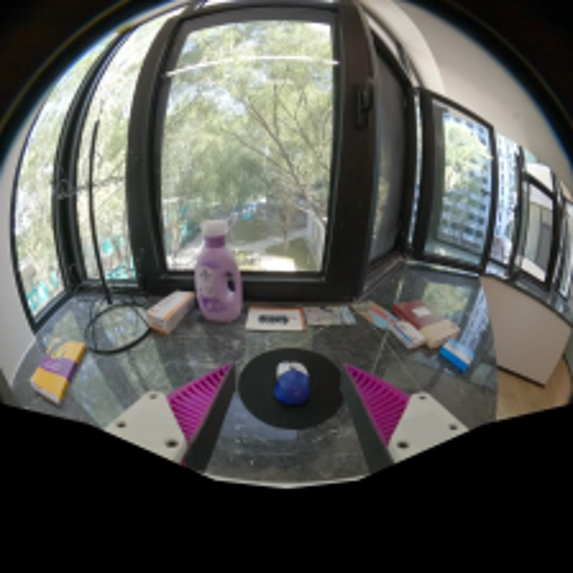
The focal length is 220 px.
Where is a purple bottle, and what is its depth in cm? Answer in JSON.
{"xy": [218, 303], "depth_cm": 57.8}
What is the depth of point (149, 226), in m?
0.568
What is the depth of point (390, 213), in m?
0.984
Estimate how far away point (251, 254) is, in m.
0.705
